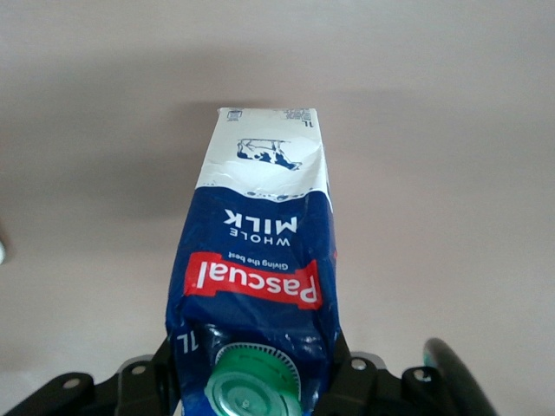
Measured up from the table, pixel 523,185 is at 0 cm.
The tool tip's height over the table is 29 cm.
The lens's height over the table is 40 cm.
